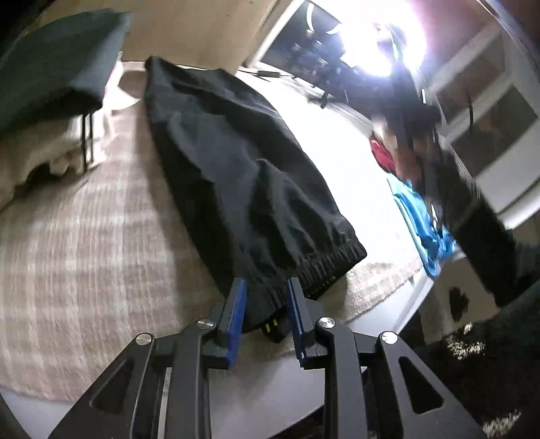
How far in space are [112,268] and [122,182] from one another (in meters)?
0.094

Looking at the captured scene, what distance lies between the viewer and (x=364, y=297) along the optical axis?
0.887 feet

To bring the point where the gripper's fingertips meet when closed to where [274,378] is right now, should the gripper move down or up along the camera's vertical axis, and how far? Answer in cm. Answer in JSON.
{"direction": "down", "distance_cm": 11.1}

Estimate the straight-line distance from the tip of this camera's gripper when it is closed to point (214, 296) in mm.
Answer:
70

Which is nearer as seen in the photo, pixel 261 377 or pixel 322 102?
pixel 261 377

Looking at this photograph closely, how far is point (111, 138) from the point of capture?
18.9cm

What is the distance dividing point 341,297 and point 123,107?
1.375ft

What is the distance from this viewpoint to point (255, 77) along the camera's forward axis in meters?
0.555

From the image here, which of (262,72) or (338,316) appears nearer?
(338,316)

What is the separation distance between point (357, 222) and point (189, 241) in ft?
0.923

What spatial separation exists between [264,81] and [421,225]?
66.2 centimetres

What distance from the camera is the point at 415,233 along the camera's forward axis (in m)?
0.466

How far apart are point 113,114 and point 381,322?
19.98 inches

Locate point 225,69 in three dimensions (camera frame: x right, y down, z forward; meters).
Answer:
(-0.126, -0.482, 0.487)

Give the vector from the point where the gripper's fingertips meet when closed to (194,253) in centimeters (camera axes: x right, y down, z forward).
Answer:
(-6.8, -1.0, 5.4)

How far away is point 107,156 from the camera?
0.178 meters

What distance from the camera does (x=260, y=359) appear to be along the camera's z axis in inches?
6.54

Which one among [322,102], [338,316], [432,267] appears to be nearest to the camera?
[338,316]

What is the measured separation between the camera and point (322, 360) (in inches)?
2.53

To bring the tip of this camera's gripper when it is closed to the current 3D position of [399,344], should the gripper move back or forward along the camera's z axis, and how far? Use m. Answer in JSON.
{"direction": "back", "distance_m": 0.073}

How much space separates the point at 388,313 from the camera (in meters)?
0.279

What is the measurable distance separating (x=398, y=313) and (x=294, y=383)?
0.788 ft

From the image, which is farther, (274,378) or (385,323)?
(385,323)

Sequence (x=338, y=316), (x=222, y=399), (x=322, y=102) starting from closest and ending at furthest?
(x=222, y=399)
(x=338, y=316)
(x=322, y=102)

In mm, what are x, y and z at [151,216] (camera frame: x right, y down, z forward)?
(-113, -10, 180)

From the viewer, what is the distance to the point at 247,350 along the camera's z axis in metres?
0.166

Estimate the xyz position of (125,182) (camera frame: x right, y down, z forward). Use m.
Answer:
(-0.151, -0.048, 0.180)
